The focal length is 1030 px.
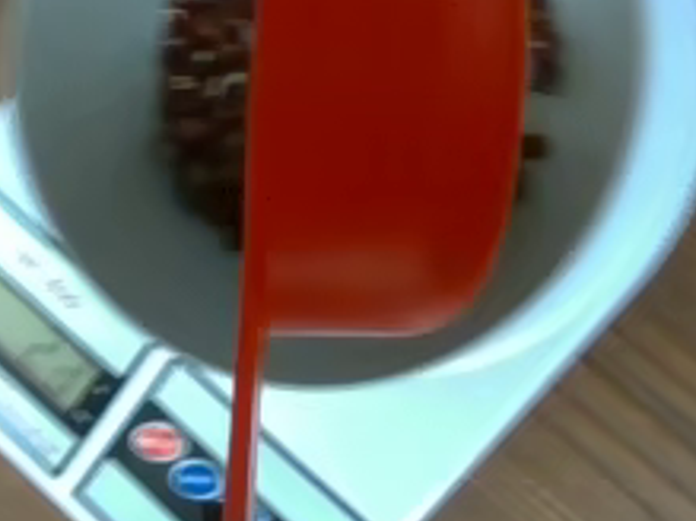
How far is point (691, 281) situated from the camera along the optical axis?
0.258m

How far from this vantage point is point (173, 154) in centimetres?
23.0

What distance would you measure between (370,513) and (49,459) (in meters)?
0.093

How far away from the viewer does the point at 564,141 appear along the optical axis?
0.206 meters

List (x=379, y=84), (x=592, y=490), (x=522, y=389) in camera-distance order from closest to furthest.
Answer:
(x=379, y=84)
(x=522, y=389)
(x=592, y=490)

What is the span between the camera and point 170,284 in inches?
8.25

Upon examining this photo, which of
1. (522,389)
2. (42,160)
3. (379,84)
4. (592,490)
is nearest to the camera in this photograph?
(379,84)

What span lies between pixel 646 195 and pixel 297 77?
141 millimetres

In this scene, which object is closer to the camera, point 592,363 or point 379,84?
point 379,84

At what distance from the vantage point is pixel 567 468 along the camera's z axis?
269mm

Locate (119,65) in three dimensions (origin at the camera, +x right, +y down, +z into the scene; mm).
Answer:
(-50, -42, 219)

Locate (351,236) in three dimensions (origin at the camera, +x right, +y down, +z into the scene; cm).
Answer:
(0.0, -0.2, 10.1)

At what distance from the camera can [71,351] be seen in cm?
27.5

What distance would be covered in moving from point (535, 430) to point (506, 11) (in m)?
0.181

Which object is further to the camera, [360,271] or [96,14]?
[96,14]

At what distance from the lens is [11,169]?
0.884 ft

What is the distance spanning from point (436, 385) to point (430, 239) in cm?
15.0

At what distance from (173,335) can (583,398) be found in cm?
11.7

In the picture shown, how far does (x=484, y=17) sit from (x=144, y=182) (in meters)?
0.133

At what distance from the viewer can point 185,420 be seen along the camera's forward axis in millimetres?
269

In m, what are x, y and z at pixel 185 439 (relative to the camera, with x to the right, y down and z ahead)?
(-0.043, 0.047, 0.270)

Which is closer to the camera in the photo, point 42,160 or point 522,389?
point 42,160

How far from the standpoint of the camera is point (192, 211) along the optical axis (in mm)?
229
